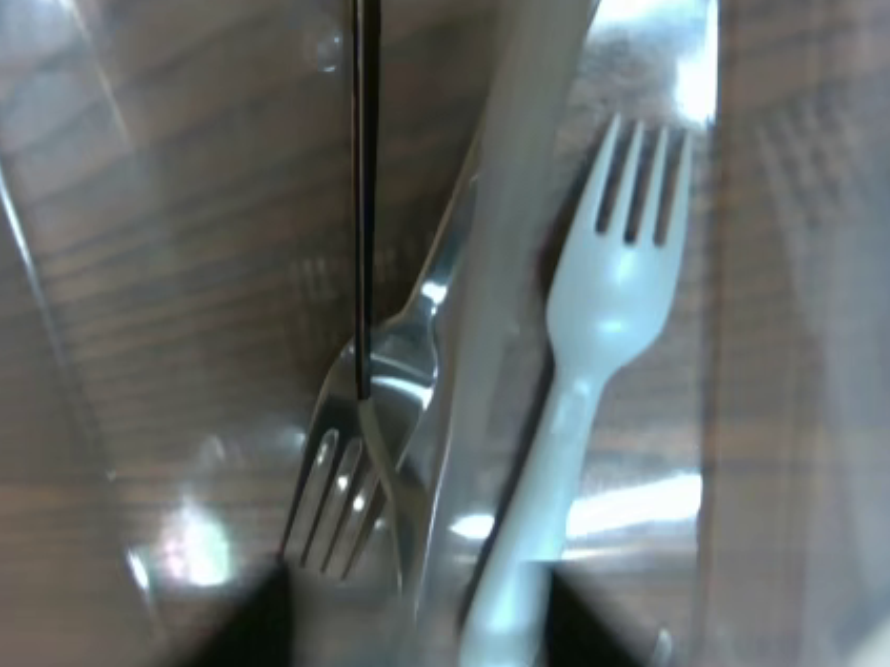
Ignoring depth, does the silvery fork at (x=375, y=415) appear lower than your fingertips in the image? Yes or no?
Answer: no
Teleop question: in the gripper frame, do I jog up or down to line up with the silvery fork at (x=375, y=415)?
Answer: down
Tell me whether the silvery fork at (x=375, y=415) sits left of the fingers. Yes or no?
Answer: yes
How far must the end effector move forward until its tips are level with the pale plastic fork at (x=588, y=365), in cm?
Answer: about 6.8 centimeters
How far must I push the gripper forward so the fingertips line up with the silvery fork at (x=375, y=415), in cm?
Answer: about 7.9 centimeters
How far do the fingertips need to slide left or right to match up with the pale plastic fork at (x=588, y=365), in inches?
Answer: right: 1.5 inches
